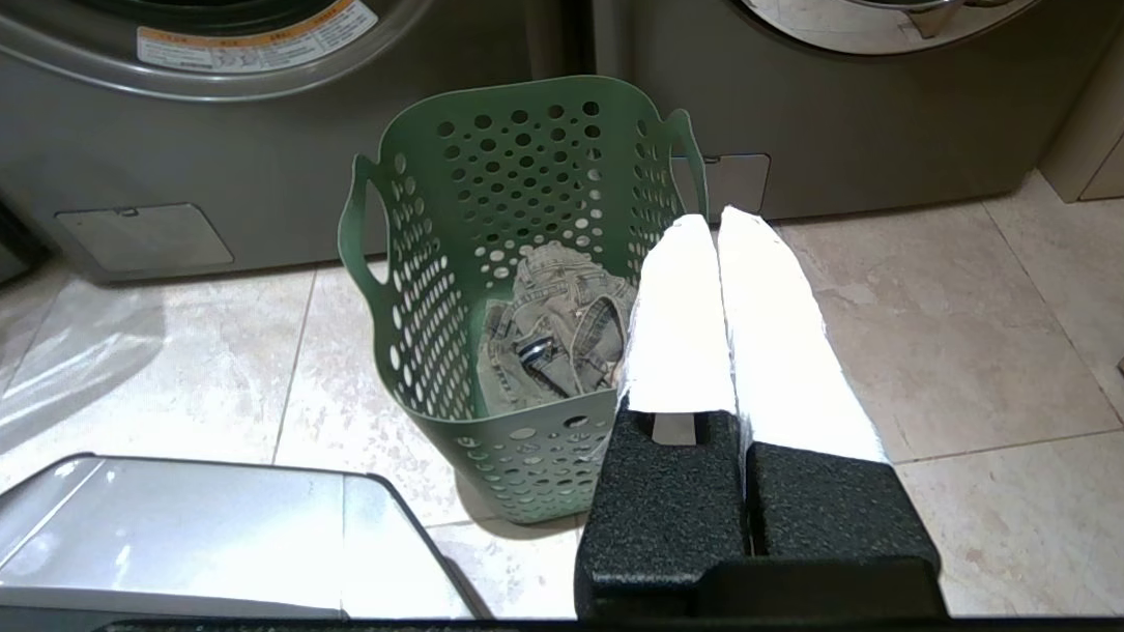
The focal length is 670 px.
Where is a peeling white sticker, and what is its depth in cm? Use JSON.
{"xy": [286, 48], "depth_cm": 71.7}
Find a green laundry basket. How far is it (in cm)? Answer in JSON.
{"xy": [525, 164], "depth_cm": 78.6}
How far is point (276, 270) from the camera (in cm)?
93.4
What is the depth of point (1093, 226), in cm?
103.3
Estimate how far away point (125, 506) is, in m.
0.461
